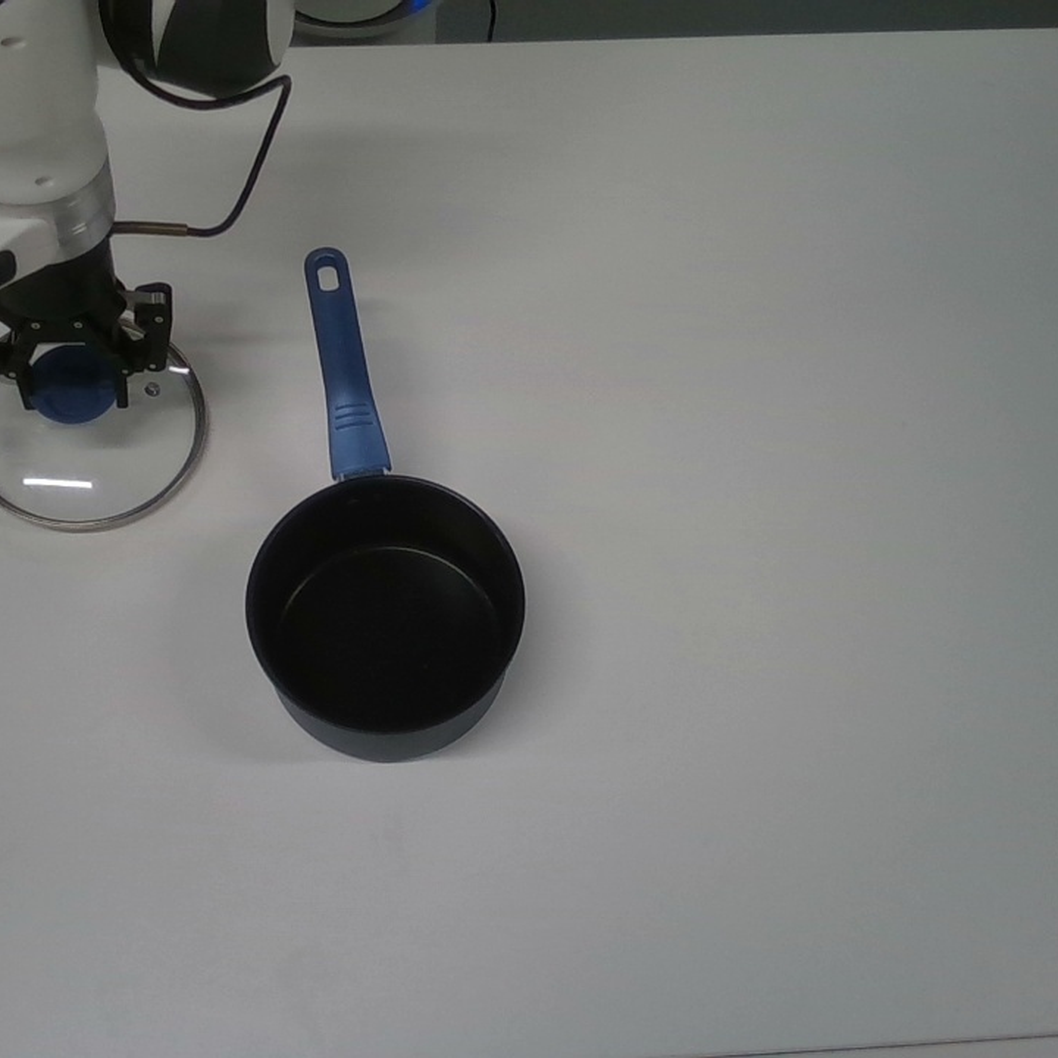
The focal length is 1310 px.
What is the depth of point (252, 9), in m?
0.682
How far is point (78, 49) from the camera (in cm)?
64.3
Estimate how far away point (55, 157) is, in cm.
67.8
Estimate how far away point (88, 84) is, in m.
0.665
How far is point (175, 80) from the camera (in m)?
0.720
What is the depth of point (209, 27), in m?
0.679
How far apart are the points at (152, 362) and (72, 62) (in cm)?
25.4
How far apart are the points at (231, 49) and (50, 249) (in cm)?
14.7
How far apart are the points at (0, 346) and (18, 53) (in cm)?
27.9
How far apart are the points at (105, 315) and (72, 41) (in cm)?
21.6
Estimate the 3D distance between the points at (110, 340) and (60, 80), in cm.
23.3
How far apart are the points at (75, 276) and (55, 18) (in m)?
0.174
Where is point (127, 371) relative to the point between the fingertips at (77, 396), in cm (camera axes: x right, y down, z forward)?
4.4, -1.3, -3.6
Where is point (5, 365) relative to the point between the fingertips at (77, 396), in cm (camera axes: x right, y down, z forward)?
-3.1, -1.4, -5.6
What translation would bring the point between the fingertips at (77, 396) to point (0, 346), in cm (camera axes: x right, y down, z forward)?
-3.6, -2.8, -4.9
